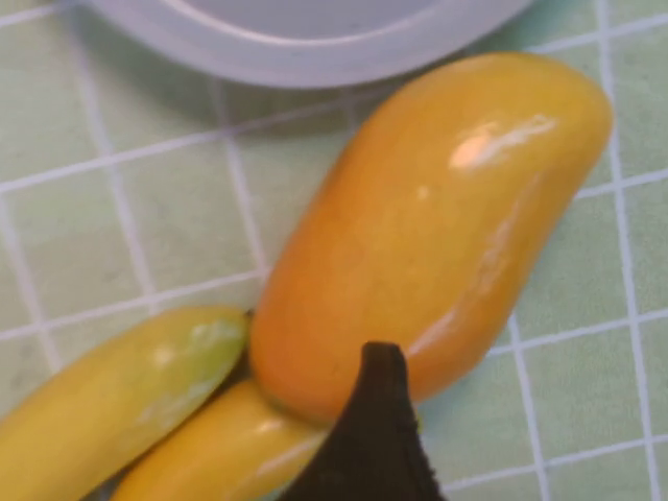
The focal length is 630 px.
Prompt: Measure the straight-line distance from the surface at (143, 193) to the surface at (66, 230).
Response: They're about 35 mm apart.

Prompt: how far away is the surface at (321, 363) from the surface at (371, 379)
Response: They're about 90 mm apart.

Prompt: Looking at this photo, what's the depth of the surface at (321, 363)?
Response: 183 mm, roughly.

